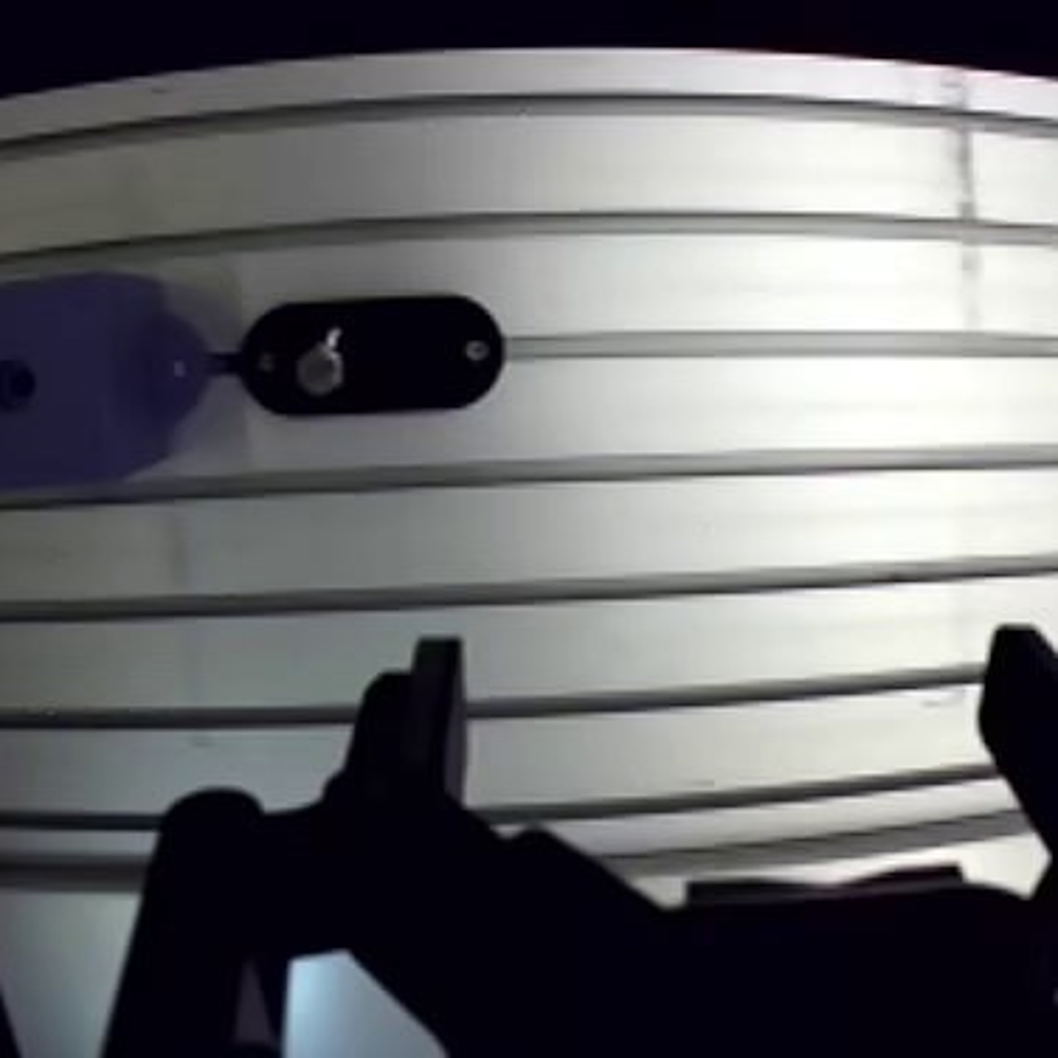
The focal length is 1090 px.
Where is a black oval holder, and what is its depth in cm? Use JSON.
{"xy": [406, 355], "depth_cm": 41.5}
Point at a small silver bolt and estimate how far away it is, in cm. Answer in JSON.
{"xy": [316, 355], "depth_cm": 37.4}
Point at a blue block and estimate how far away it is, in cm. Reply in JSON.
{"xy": [52, 384], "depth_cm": 35.2}
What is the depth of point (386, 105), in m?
0.413
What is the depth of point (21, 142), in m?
0.403
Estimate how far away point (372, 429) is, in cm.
43.1
